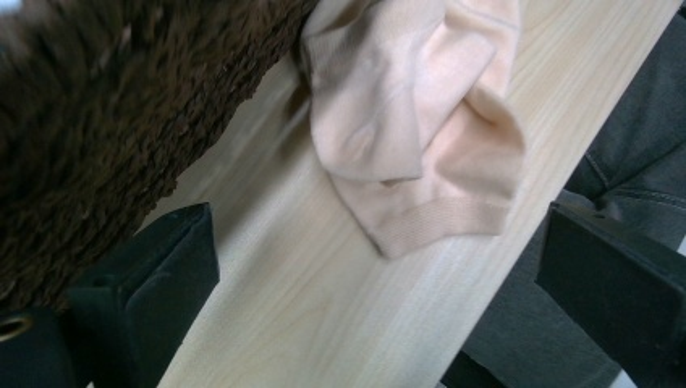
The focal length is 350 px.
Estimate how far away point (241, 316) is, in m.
0.156
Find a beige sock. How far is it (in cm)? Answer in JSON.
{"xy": [418, 133], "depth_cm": 13.9}
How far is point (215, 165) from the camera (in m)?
0.157
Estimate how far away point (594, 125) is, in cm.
19.9
